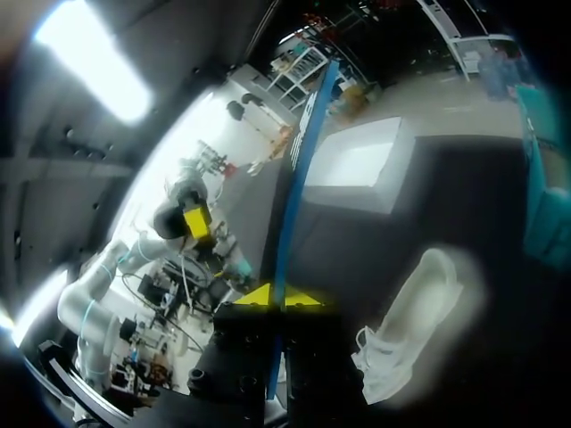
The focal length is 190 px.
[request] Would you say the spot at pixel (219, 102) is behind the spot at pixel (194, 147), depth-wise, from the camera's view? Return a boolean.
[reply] True
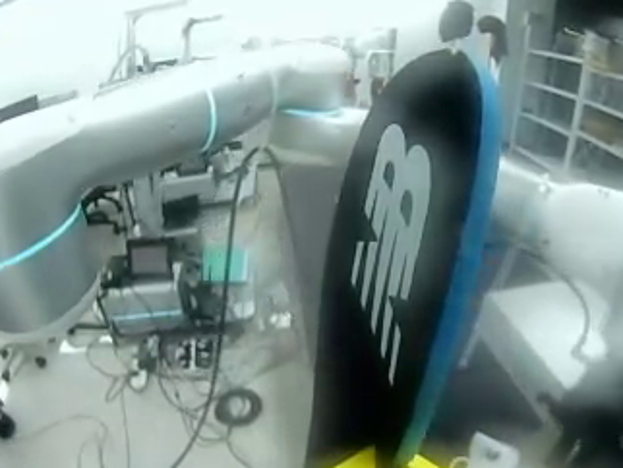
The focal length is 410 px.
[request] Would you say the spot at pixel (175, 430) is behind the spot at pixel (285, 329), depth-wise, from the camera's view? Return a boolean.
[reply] False
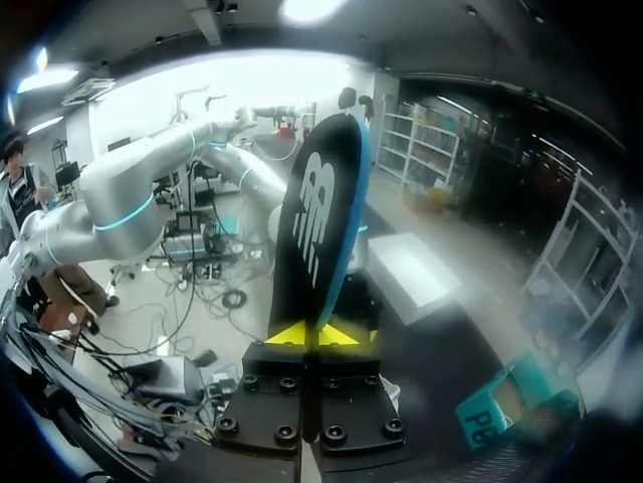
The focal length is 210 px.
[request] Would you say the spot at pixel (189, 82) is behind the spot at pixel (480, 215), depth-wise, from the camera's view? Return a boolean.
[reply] False
